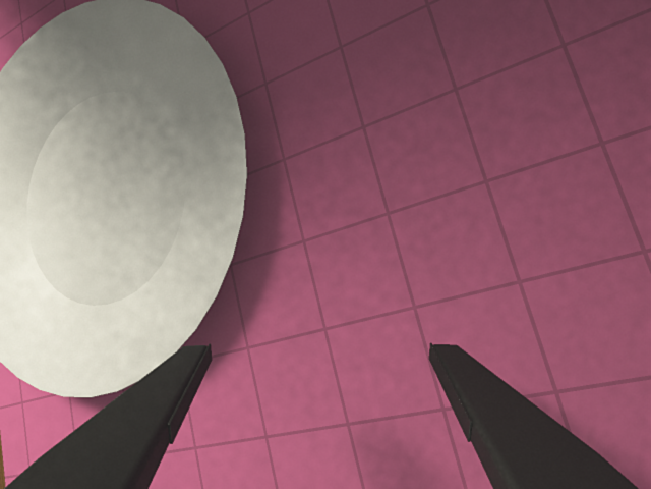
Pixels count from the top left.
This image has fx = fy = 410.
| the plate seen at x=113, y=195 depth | 0.238 m |
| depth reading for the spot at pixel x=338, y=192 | 0.191 m |
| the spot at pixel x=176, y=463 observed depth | 0.212 m |
